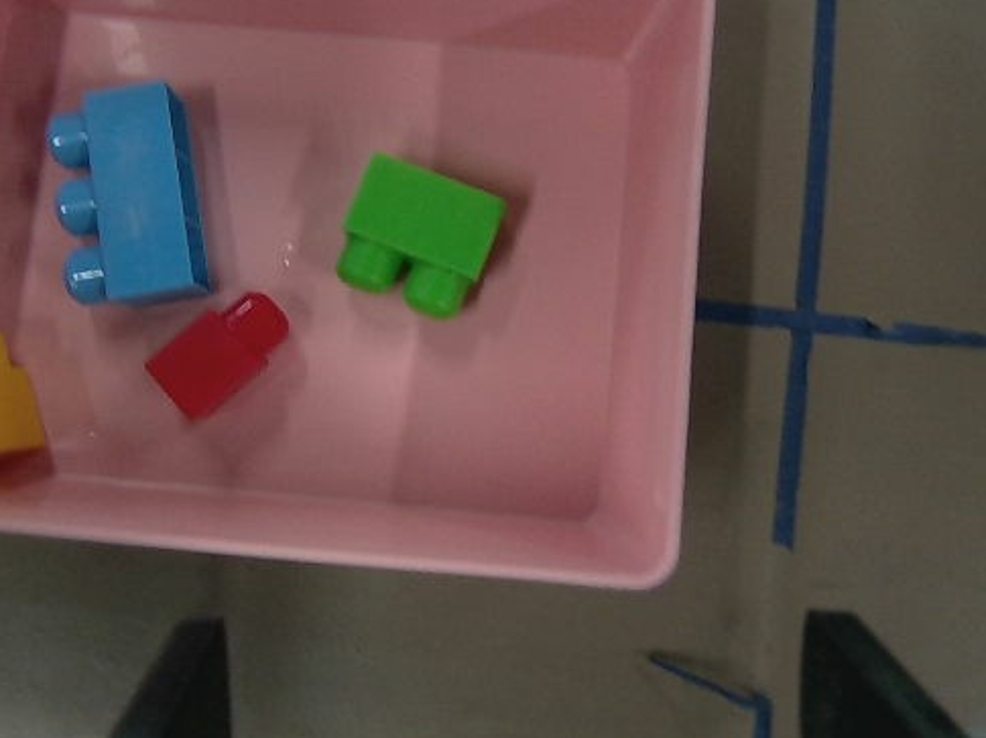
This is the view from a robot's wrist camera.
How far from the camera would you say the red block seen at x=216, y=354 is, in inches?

~15.9 inches

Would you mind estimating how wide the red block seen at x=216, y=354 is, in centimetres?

~3.4 centimetres

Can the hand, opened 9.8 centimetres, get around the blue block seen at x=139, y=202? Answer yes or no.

Yes

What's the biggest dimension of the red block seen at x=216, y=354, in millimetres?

~59 millimetres

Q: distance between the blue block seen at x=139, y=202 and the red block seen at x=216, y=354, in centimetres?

~7.5 centimetres

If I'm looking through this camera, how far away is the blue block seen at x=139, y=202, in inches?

~16.1 inches

